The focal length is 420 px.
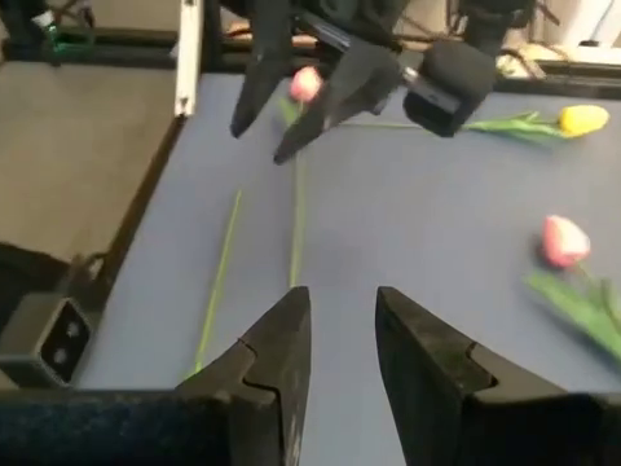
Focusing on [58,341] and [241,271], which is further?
[241,271]

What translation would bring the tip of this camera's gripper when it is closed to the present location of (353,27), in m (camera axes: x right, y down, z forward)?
(0.015, -0.133, 0.123)

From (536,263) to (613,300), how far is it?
0.060 meters

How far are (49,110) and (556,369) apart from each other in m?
0.570

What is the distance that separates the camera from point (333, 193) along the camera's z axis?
405 millimetres

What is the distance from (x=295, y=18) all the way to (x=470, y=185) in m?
0.262

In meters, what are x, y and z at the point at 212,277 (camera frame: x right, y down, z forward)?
(-0.077, 0.035, 0.329)

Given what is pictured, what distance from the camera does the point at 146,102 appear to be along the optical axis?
0.503m

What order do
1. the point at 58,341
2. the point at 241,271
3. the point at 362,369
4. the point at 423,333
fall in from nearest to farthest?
1. the point at 423,333
2. the point at 58,341
3. the point at 362,369
4. the point at 241,271

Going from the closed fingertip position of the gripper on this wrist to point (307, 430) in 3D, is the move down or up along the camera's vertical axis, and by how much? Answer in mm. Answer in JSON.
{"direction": "down", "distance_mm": 102}

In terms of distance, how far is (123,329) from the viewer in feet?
0.964

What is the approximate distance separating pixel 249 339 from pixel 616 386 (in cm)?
31.6

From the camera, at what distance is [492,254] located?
361mm

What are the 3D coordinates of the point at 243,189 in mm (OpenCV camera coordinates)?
(-64, -42, 403)

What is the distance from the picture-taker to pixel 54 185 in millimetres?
395

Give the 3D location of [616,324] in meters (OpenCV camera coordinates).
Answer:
(0.223, 0.067, 0.303)

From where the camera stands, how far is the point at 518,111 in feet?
1.736

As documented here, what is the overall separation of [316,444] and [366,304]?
0.108 metres

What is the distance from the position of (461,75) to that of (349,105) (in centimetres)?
6.2

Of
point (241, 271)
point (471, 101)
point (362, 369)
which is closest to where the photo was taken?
point (471, 101)

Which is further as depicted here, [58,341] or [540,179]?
[540,179]

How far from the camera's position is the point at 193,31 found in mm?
486

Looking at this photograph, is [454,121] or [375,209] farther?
[375,209]

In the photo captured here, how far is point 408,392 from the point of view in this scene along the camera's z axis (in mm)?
81

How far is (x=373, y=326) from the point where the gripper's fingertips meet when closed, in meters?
0.206

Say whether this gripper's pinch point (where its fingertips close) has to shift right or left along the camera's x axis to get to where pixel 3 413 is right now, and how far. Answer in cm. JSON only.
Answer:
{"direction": "left", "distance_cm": 3.5}

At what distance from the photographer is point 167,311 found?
30.6 centimetres
